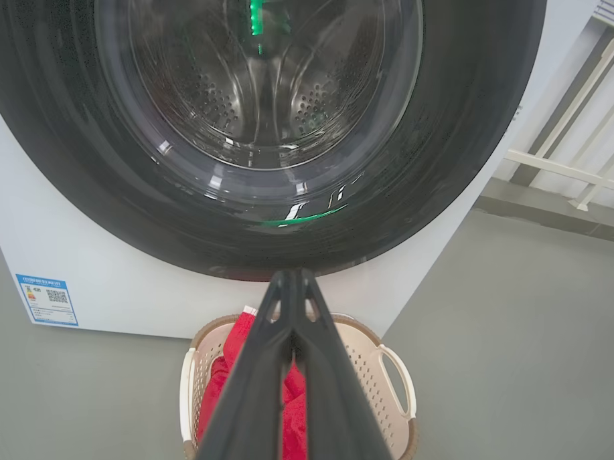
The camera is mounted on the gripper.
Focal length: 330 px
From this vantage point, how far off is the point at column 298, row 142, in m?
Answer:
0.419 m.
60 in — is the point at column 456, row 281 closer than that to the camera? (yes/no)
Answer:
yes
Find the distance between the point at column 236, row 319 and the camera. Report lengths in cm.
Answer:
Estimated at 48.8 cm.
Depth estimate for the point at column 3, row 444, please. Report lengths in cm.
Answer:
Somewhere near 39.1 cm.
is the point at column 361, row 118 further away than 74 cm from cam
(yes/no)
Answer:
no
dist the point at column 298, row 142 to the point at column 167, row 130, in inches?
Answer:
Straight line: 6.2 in.
